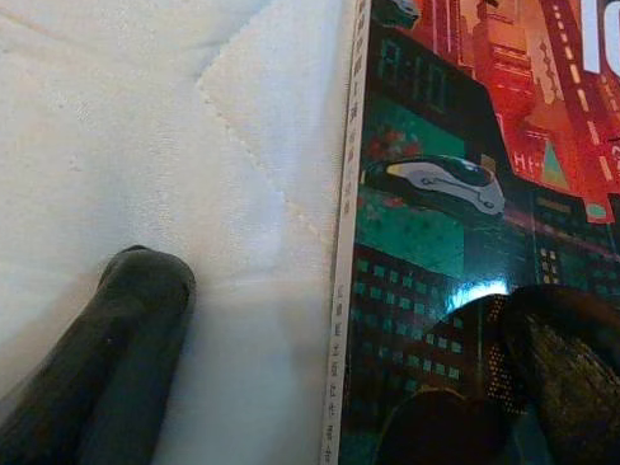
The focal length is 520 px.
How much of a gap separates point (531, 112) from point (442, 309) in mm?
57

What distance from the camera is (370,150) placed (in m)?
0.109

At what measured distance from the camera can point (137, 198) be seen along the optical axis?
0.103 meters

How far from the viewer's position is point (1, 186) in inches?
3.85

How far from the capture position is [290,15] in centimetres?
12.5

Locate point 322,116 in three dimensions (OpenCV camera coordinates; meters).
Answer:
(0.003, -0.026, 0.118)

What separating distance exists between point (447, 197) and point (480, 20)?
0.168 feet

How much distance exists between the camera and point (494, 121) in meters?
0.122

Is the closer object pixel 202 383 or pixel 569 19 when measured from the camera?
pixel 202 383

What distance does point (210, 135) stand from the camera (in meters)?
0.111

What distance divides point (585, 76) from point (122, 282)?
12.3 cm

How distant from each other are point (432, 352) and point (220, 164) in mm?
58

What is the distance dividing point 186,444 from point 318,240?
4.7cm

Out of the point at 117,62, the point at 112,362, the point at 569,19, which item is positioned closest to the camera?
the point at 112,362

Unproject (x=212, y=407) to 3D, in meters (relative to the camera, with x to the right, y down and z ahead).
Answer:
(-0.018, 0.032, 0.092)

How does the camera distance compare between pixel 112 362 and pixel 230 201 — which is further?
pixel 230 201

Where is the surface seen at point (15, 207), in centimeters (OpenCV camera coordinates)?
(-5.6, -0.5, 9.7)

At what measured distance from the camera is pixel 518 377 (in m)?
0.100

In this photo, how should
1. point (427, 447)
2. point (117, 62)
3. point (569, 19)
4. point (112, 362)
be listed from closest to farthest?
point (112, 362)
point (427, 447)
point (117, 62)
point (569, 19)

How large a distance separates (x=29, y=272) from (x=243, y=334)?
0.134ft

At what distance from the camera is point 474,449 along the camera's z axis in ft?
0.306

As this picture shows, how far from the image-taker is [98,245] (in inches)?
3.90
